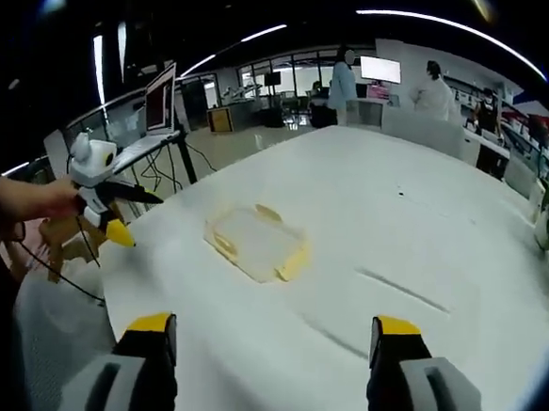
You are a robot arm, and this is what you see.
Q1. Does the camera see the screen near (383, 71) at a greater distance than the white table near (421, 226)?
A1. Yes.

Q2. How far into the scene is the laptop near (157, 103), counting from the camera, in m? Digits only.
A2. 0.578

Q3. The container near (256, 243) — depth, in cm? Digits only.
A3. 31.4

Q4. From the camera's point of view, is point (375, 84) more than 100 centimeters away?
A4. Yes.

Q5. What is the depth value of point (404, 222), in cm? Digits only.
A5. 31.7

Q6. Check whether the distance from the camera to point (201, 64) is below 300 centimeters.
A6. No.

